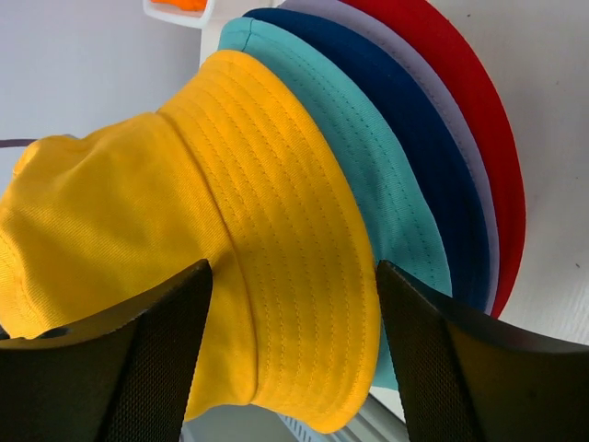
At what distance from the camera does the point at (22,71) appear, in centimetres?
63.2 centimetres
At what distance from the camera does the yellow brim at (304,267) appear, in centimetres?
14.1 centimetres
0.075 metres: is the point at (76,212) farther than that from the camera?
yes
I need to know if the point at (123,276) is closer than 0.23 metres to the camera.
yes
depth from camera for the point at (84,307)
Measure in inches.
5.7 inches
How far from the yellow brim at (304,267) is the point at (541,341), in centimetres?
8.6 centimetres
